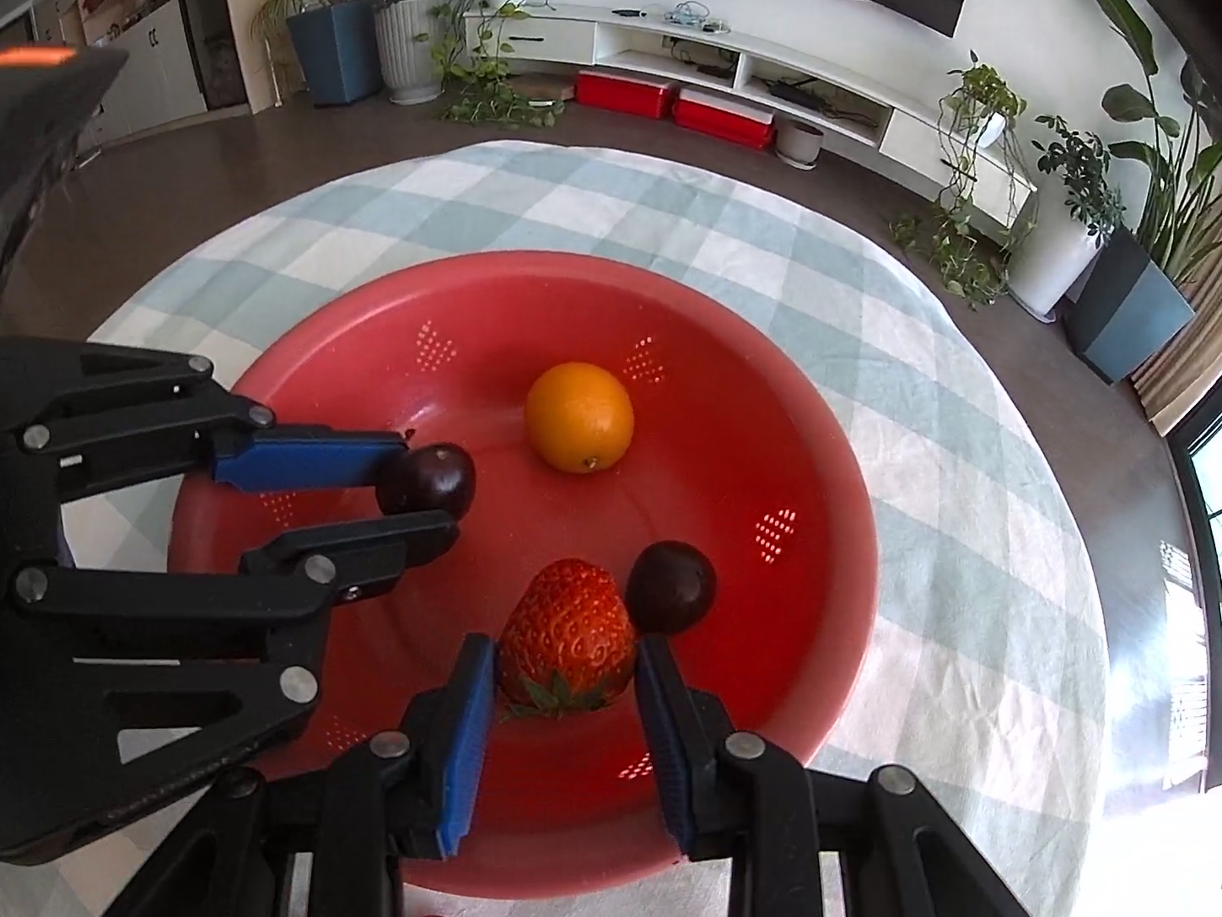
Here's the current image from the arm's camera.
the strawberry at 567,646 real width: 3.3 cm.
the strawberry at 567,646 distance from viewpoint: 11.4 cm.
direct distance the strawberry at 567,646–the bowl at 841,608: 6.9 cm.
